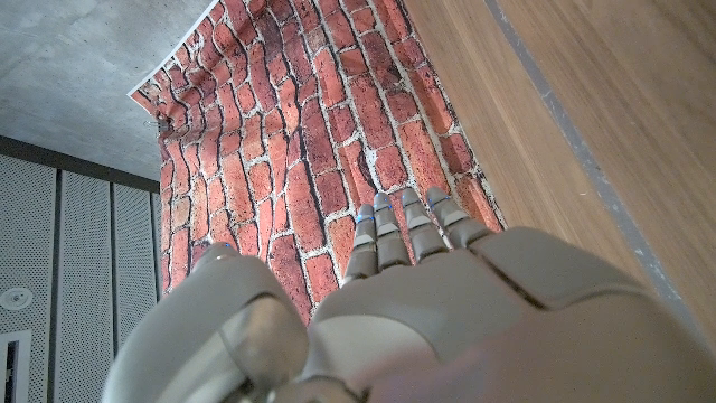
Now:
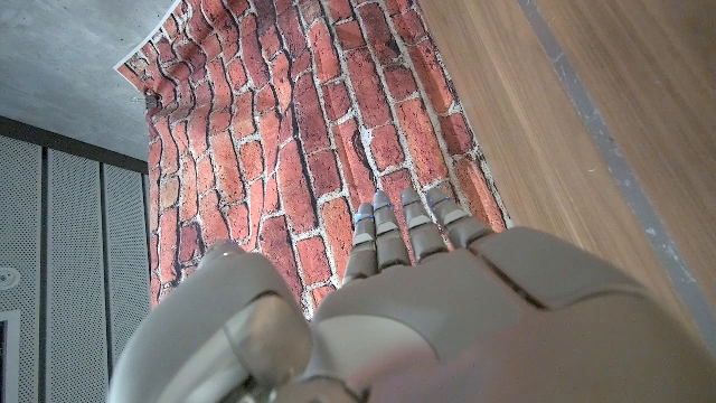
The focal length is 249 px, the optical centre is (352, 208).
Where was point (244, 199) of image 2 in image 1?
[253, 218]
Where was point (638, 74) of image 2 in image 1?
[616, 115]
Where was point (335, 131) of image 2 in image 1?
[340, 152]
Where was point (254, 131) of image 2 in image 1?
[263, 153]
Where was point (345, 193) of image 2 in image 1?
[351, 211]
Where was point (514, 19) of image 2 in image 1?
[506, 57]
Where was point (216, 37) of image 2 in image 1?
[226, 64]
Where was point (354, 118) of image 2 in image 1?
[358, 140]
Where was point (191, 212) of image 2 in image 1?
[202, 231]
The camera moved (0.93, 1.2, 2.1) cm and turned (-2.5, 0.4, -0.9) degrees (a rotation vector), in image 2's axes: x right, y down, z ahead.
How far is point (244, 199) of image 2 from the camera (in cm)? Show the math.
Same point in image 1: (253, 218)
Lens distortion: small
Without the rotation = (253, 218) rotated by (2.5, -0.4, 0.9) degrees = (251, 206)
Parallax in x = 251 − 244 = 7 px, too small to triangulate
Depth ≈ 62.5 cm
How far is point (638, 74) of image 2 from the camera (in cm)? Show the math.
Same point in image 1: (616, 115)
Lens distortion: small, but non-square pixels can throw off triangulation
Depth ≈ 16.5 cm
